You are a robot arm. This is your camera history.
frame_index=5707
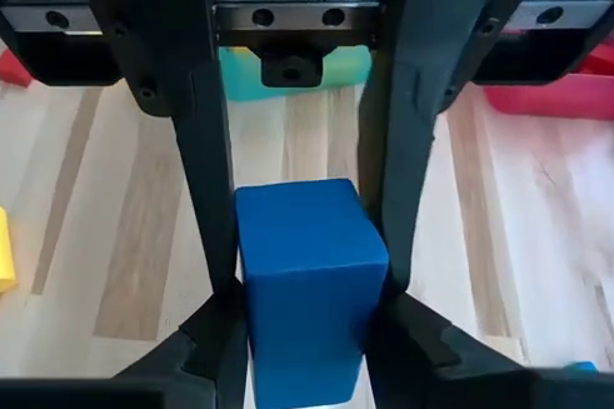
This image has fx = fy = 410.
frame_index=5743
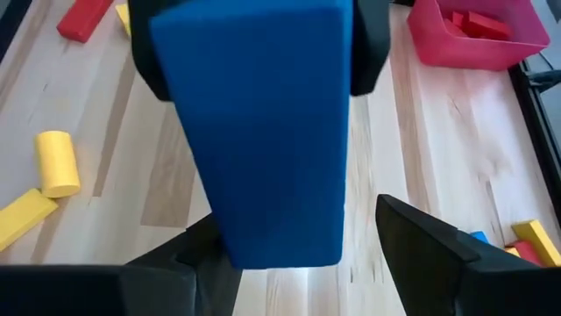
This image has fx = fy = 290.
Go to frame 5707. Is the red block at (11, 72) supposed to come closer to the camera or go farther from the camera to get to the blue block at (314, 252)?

closer

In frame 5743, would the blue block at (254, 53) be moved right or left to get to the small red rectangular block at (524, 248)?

right

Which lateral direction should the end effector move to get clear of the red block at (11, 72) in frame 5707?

right

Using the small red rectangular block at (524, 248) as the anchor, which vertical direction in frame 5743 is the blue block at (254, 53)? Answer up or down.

up

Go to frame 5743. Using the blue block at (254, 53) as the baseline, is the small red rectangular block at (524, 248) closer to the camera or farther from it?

farther

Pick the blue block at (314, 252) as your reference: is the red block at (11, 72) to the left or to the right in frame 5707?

left

